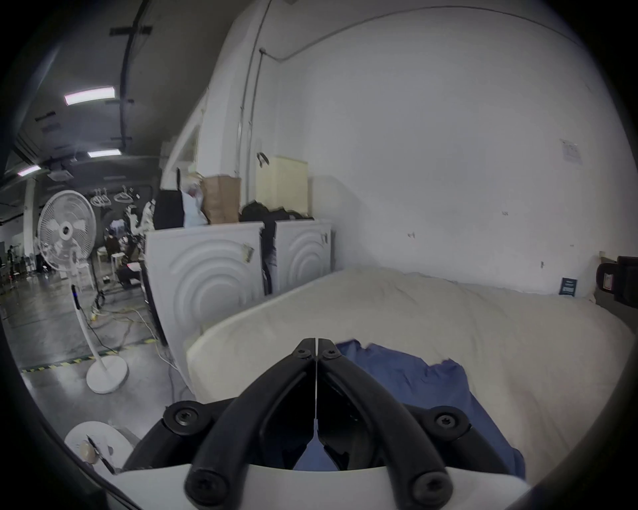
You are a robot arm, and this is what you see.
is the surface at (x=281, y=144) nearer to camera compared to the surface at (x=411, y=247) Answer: no
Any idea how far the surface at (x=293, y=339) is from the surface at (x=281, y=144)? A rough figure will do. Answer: 1994 millimetres
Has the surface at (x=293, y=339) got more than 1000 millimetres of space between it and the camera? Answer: no
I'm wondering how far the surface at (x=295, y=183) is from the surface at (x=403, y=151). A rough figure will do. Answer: 848 millimetres
